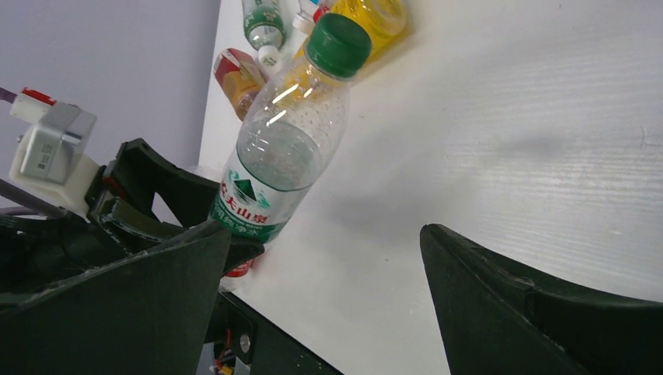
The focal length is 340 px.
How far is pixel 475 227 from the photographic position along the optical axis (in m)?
0.293

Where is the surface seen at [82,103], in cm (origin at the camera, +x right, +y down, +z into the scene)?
(-48.6, -16.3, 65.8)

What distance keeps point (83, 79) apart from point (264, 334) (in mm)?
598

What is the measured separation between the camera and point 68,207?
0.226 m

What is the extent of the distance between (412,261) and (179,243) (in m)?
0.267

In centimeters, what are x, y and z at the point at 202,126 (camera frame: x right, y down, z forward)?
(-30.5, -14.3, 81.6)

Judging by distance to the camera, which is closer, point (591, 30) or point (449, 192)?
point (591, 30)

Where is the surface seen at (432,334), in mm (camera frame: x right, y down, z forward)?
(97, 139, 313)

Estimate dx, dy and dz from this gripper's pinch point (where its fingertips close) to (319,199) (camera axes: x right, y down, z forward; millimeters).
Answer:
(-10, 0, 301)

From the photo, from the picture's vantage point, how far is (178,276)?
0.102 metres

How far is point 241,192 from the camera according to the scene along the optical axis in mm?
236

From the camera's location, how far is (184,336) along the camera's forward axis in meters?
0.106

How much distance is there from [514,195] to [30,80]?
0.792m

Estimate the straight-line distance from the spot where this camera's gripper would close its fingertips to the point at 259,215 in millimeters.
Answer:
110

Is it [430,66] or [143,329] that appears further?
[430,66]

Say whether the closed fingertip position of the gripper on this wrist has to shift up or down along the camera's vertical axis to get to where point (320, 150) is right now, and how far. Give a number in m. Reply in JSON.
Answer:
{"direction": "up", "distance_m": 0.042}

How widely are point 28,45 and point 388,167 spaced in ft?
2.251

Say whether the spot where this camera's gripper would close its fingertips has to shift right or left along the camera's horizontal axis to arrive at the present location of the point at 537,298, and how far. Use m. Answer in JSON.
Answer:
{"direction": "right", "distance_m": 0.045}

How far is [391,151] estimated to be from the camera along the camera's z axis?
1.212 feet

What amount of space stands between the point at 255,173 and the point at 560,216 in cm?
22.3

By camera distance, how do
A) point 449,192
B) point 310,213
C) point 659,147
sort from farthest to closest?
point 310,213 > point 449,192 > point 659,147

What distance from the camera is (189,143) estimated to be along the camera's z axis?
79.9 cm

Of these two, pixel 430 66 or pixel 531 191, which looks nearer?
pixel 531 191

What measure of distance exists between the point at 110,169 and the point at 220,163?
17.02 inches

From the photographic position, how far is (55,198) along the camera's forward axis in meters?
0.216

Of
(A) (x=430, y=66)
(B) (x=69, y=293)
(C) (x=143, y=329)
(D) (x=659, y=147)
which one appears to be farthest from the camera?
(A) (x=430, y=66)

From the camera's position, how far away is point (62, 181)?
0.700ft
